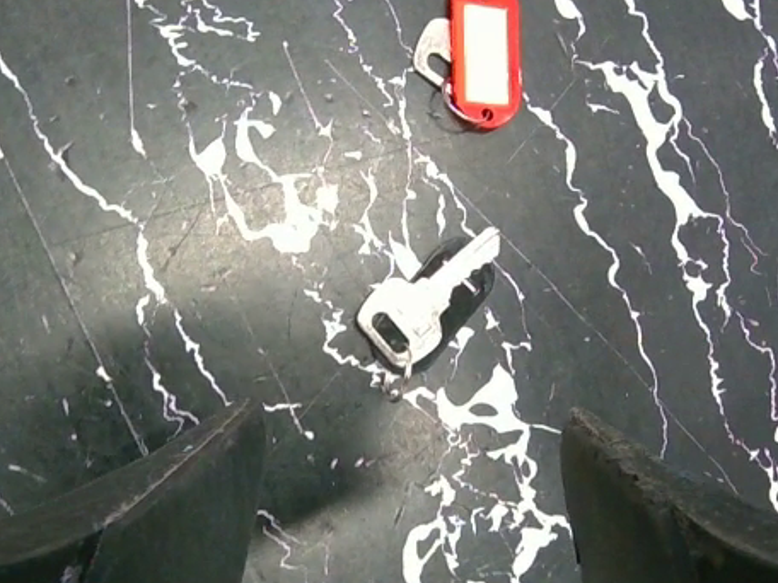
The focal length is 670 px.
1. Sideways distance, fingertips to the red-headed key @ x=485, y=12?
2.2 centimeters right.
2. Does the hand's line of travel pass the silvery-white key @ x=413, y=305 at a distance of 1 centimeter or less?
No.
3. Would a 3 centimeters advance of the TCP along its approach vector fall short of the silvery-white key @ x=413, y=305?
Yes.
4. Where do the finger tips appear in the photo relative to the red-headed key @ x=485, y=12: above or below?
Below.
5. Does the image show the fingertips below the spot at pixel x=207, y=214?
Yes.
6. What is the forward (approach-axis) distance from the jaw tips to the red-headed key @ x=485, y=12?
12.7 centimeters.
